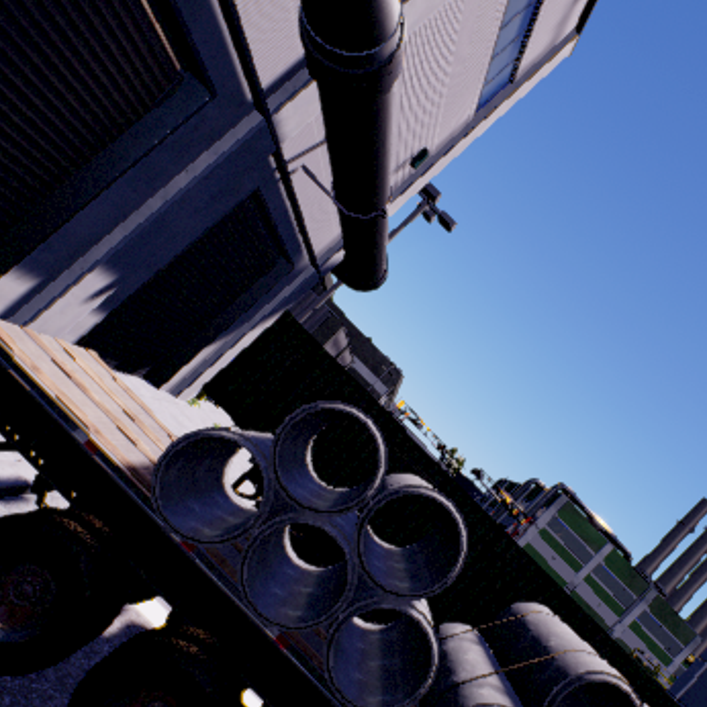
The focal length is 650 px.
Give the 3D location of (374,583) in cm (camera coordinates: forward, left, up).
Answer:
(475, -18, -173)

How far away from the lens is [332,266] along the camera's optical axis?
61.5ft

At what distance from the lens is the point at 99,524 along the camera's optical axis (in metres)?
5.25

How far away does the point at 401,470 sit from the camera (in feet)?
38.2

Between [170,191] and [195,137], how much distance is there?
2.79ft

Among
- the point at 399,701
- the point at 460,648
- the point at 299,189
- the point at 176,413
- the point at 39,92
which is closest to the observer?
the point at 399,701

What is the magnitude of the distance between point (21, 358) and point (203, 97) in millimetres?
4990

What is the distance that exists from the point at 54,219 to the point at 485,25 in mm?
9497

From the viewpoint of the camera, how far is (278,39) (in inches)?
363

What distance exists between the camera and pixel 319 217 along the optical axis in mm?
15619

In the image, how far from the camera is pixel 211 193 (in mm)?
10586

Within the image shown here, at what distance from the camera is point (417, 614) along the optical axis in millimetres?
4708

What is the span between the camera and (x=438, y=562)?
5334mm

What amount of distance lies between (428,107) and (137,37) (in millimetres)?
8496

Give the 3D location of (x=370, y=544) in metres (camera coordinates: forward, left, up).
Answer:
(5.98, -0.20, -1.81)

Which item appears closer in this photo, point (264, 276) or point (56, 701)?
point (56, 701)

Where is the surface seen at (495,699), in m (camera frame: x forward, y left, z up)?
(4.64, -1.10, -2.67)

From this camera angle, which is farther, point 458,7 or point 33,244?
point 458,7

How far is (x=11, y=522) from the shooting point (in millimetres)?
4790

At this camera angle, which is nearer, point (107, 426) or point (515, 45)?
point (107, 426)

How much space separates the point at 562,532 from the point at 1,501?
7522 cm

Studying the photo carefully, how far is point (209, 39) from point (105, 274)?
12.0 feet

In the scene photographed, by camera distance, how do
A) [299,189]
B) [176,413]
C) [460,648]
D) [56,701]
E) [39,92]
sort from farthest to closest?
[176,413]
[299,189]
[39,92]
[460,648]
[56,701]
